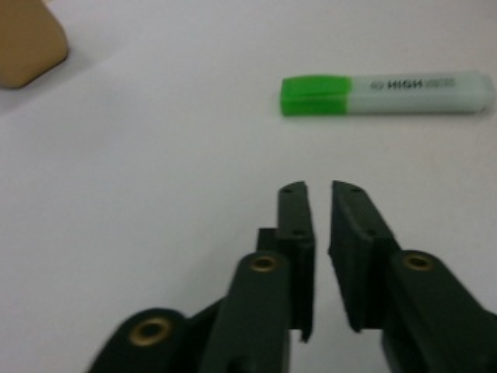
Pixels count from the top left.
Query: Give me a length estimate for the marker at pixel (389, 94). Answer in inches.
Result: around 4.9 inches
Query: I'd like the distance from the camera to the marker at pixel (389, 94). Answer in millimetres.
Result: Roughly 198 millimetres from the viewpoint.
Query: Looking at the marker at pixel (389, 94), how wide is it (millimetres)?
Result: Around 23 millimetres, I'd say.
